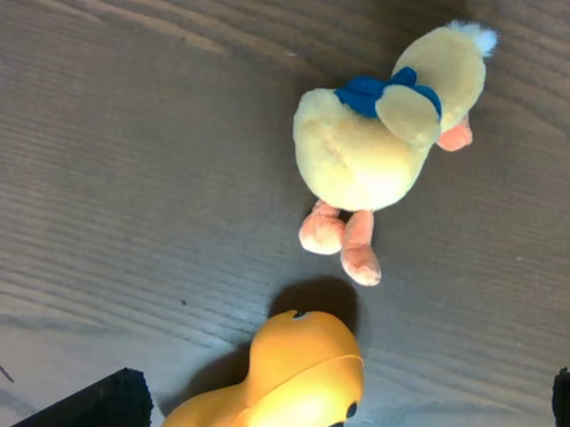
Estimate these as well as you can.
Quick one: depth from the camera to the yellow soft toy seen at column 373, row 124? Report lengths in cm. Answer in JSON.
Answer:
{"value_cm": 20.7}
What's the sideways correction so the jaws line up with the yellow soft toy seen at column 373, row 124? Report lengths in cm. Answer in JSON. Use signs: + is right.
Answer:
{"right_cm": 1.2}
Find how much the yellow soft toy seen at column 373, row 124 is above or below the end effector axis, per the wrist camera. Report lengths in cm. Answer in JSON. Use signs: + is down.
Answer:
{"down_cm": -3.1}
